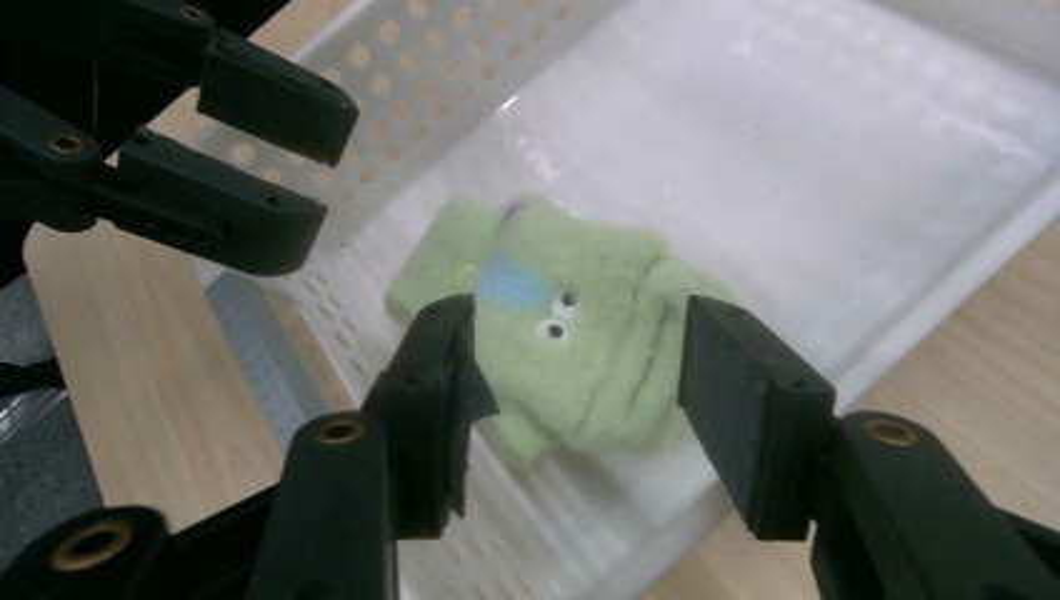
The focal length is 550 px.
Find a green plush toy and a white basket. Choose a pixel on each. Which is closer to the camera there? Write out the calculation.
Green plush toy: at (578, 283), depth ≈ 17.2 cm
White basket: at (823, 133), depth ≈ 21.8 cm
Compare the depths: 17.2 < 21.8
Answer: green plush toy
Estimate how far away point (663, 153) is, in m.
0.236
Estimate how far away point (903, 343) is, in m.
0.110
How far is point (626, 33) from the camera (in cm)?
26.6
